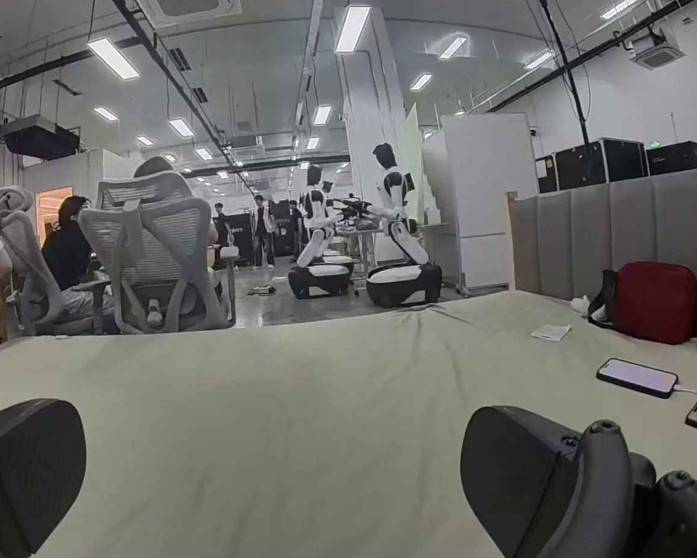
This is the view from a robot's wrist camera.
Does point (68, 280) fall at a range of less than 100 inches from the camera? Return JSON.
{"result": true}
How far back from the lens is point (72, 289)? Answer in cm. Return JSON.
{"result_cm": 132.0}
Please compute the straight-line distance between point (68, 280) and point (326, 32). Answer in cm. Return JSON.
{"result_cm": 637.0}
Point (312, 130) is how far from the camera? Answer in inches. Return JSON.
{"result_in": 287.2}
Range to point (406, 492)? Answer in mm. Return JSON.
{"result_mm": 356}
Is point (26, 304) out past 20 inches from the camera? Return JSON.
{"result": true}
